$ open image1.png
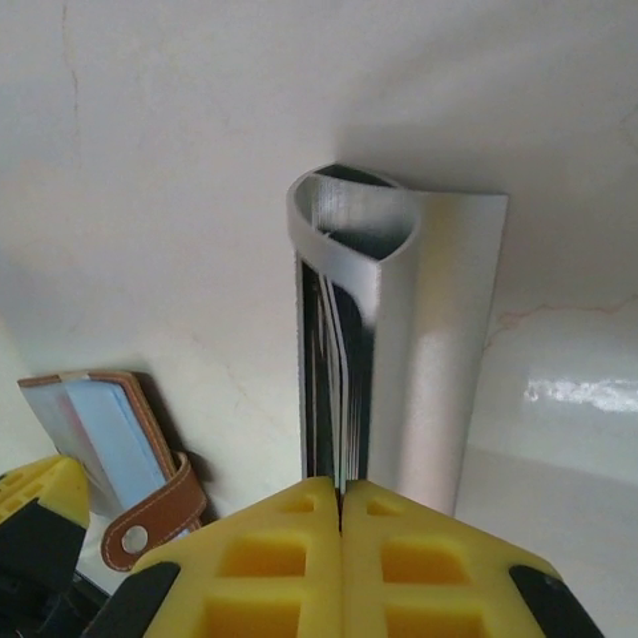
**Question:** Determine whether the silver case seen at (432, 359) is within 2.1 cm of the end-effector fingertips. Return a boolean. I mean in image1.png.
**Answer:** False

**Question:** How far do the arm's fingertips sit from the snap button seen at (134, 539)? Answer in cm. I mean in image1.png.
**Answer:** 14.7 cm.

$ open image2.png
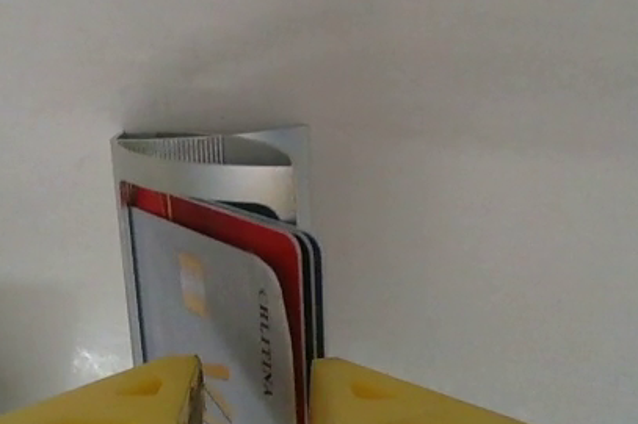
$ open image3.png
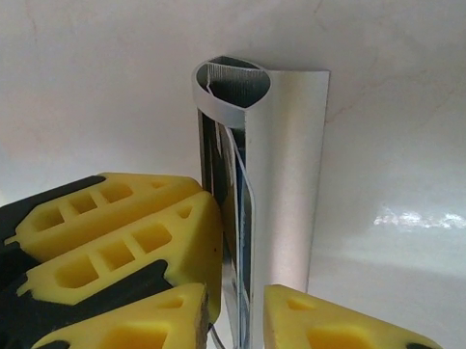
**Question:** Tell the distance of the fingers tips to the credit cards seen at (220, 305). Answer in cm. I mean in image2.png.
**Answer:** 1.6 cm.

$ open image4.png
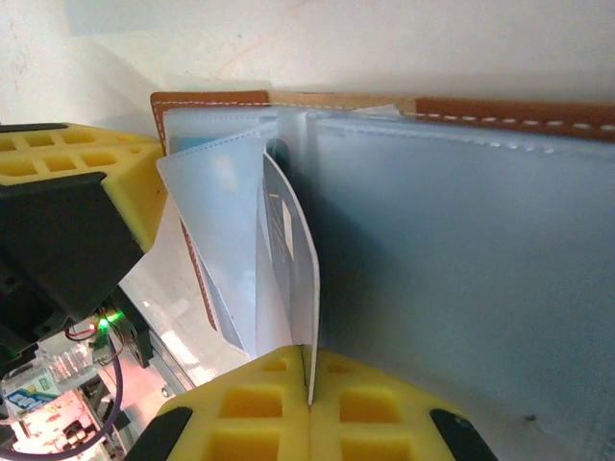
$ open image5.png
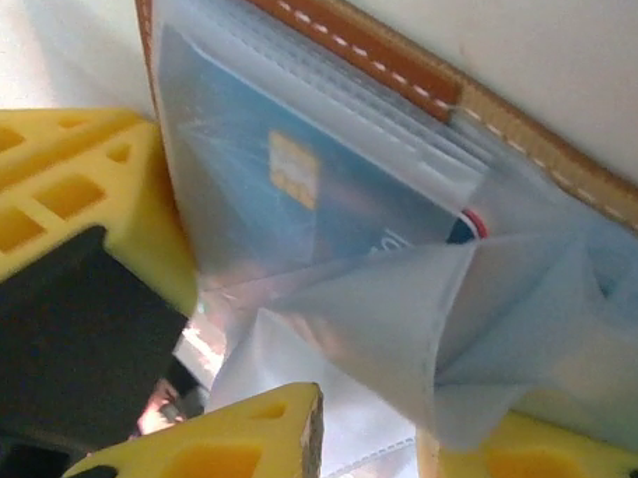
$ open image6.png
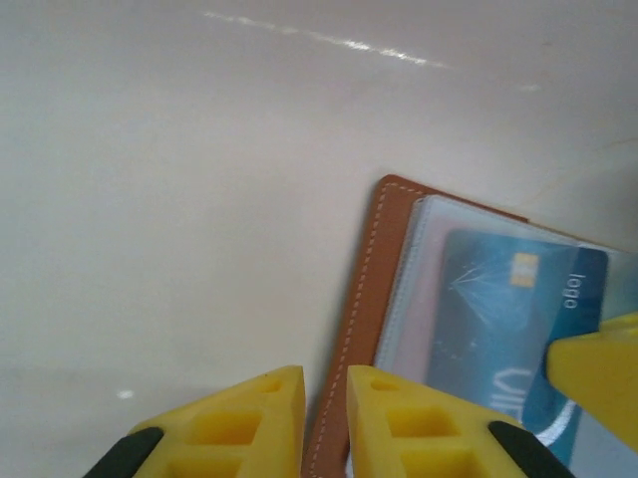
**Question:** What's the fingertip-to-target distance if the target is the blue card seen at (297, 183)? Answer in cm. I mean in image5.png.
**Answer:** 4.2 cm.

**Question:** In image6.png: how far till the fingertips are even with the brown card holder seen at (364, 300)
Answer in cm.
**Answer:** 4.1 cm.

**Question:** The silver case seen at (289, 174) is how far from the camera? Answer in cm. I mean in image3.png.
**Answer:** 12.9 cm.

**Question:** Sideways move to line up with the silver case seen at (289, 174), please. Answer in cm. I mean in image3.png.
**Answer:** Right: 1.8 cm.

